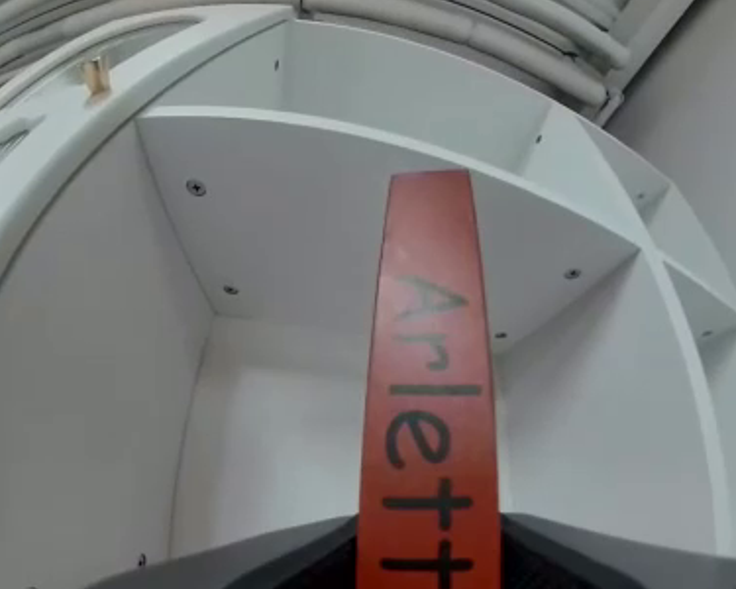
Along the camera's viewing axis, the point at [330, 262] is 273 millimetres out.
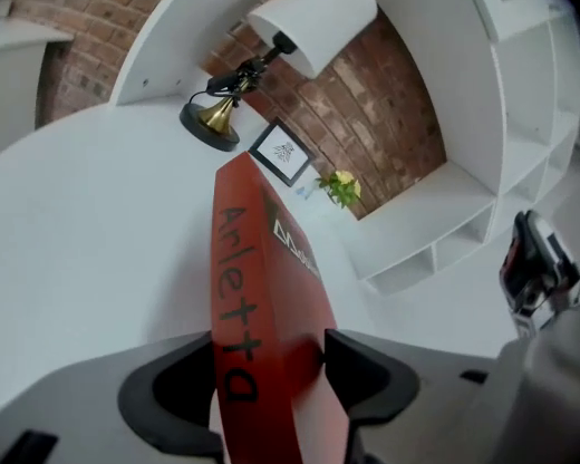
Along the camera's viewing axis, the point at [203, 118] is 262 millimetres out.
